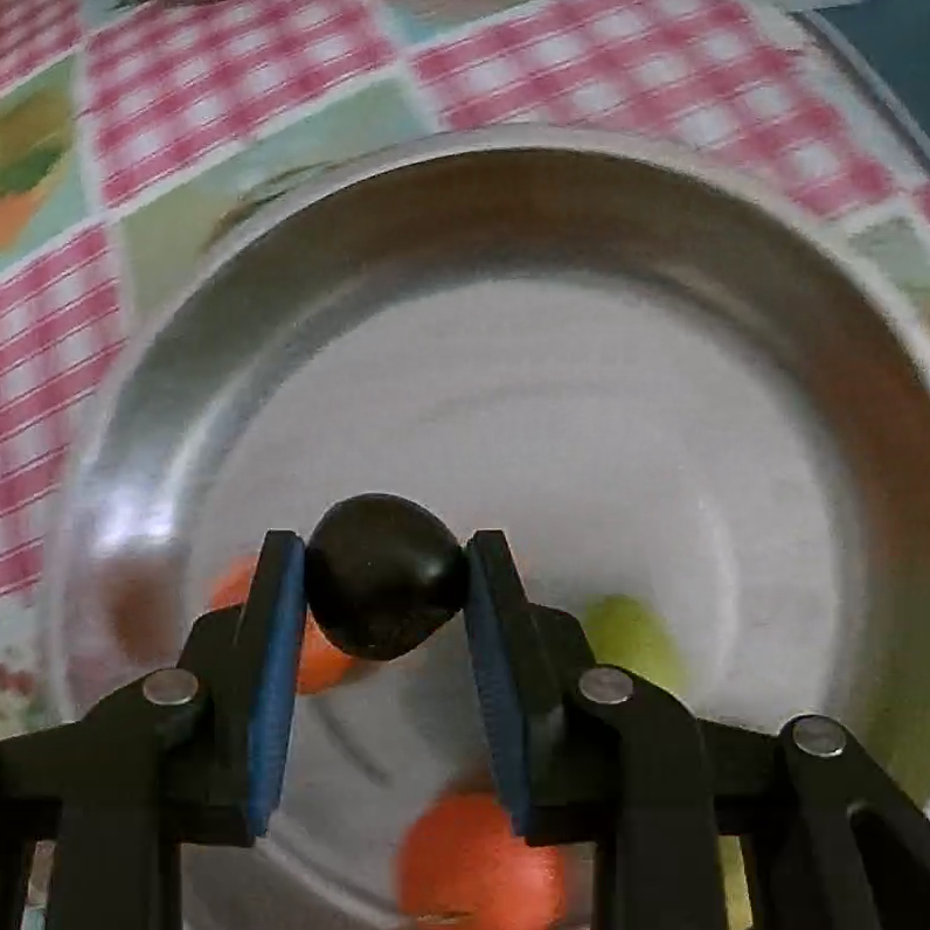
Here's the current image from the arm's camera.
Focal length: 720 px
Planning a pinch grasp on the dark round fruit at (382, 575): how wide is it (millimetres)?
Approximately 26 mm
